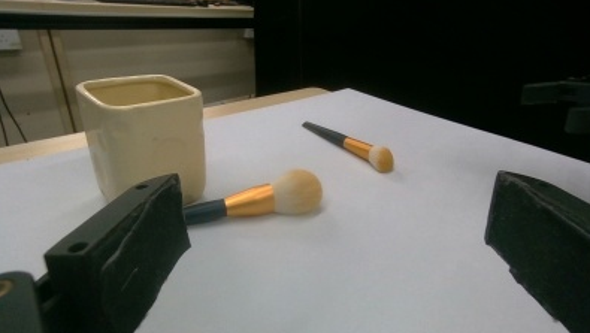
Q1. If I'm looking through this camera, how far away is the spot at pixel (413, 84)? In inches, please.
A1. approximately 42.2 inches

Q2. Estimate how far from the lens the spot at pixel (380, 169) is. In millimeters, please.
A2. approximately 409 millimeters

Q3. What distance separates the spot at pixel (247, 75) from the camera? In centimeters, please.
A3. approximately 198.6 centimeters

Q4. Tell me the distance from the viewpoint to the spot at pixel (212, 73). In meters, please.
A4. approximately 1.790 meters

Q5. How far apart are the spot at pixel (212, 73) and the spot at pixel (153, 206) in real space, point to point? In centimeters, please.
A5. approximately 184.2 centimeters

